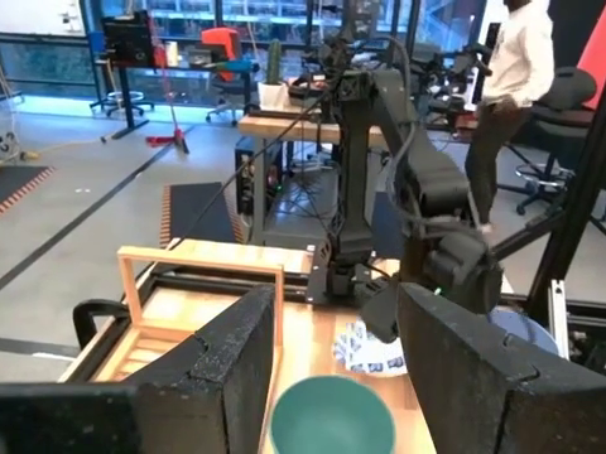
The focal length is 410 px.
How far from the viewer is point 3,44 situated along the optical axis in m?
4.590

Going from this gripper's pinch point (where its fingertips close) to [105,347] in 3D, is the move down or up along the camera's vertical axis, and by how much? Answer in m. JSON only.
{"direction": "down", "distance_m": 0.174}

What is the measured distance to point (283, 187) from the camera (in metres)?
2.976

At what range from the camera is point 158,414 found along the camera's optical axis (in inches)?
1.50

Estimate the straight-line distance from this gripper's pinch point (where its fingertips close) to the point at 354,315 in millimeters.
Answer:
679

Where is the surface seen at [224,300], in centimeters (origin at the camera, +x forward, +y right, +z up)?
(78.0, -15.1, -14.2)

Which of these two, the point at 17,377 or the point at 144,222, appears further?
the point at 144,222

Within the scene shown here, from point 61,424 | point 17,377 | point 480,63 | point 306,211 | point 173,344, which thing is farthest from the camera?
point 306,211

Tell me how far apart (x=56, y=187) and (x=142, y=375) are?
3731 millimetres

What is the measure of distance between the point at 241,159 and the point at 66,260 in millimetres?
1259

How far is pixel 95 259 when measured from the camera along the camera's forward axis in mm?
2367

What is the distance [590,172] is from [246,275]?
616 mm

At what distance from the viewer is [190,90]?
471.1 cm

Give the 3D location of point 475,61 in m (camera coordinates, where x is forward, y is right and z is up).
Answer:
(1.891, 0.796, 0.767)

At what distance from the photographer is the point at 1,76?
457.7 centimetres

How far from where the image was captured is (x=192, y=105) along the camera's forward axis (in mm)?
4800

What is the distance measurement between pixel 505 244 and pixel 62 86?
547.5 cm

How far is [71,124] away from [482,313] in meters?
5.347

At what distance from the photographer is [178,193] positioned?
10.392ft

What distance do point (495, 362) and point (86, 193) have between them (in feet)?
11.630

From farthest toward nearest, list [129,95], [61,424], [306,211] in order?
[129,95]
[306,211]
[61,424]

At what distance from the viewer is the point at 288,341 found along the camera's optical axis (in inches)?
27.67

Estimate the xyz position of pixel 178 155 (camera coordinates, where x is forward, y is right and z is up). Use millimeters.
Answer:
(3985, -1218, 696)

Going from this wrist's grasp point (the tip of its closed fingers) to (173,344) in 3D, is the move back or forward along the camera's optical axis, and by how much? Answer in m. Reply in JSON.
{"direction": "forward", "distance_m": 0.573}

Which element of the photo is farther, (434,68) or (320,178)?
(320,178)

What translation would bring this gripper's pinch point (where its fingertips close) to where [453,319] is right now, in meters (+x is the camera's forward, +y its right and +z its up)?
(-0.028, 0.021, 0.002)

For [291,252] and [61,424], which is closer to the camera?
[61,424]
